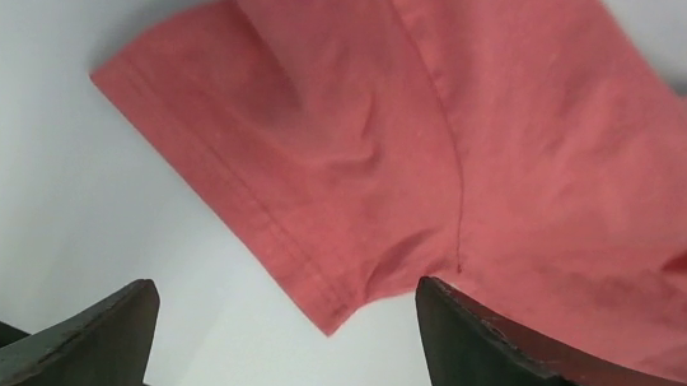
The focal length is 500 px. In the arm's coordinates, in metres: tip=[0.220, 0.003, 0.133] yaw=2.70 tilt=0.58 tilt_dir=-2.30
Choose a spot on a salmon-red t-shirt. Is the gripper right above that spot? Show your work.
Salmon-red t-shirt: pixel (409, 100)
Going straight down, the gripper lands at: (242, 182)
Error right in the picture ≈ 0.074 m
Error up in the picture ≈ 0.045 m
Picture right, in the arm's axes = (cos(yaw), sin(yaw)) = (cos(2.70), sin(2.70)) = (-0.904, 0.427)
Picture up, in the arm's axes = (-sin(yaw), cos(yaw)) = (-0.427, -0.904)
Move = error right * picture right + error up * picture up = 0.074 * (-0.904, 0.427) + 0.045 * (-0.427, -0.904) = (-0.086, -0.009) m
New position = tip + move = (0.220, 0.003) + (-0.086, -0.009) = (0.134, -0.006) m
Length of the move = sqrt((-0.086)^2 + (-0.009)^2) = 0.086 m
Lined up (within 0.02 m)? 0.086 >= 0.02, so no
